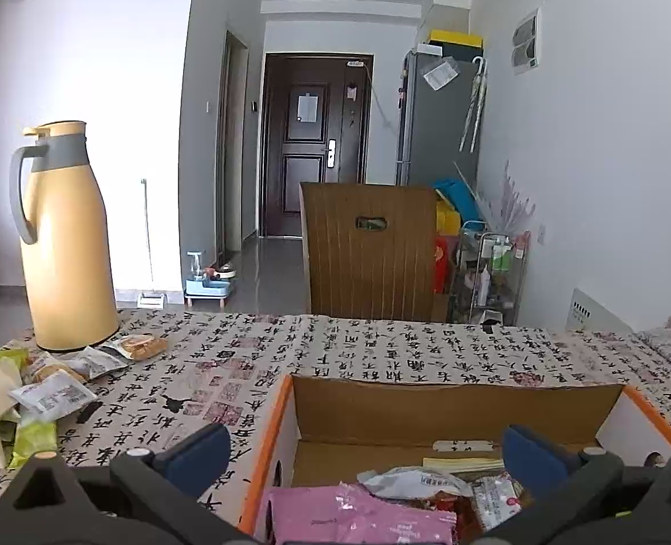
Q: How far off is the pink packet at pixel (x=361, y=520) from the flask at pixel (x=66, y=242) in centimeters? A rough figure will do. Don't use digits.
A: fifty centimetres
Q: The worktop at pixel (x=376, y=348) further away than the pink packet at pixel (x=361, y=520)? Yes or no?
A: yes
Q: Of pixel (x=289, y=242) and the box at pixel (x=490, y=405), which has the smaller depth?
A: the box at pixel (x=490, y=405)
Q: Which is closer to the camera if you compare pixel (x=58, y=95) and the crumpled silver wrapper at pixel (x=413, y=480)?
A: the crumpled silver wrapper at pixel (x=413, y=480)
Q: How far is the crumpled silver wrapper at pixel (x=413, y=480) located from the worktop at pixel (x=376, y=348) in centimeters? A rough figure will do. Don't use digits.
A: thirty-one centimetres
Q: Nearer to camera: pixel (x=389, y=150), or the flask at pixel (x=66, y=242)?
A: the flask at pixel (x=66, y=242)
